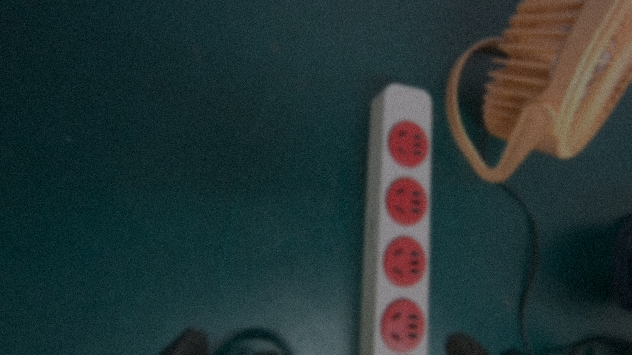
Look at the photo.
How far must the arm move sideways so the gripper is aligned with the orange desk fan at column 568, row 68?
Right: 154 millimetres
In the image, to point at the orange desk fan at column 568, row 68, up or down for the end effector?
Up
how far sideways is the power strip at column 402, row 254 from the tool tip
Right: 57 millimetres
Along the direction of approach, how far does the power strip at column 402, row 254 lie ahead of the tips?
101 millimetres
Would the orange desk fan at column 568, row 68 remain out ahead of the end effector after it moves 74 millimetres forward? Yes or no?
Yes
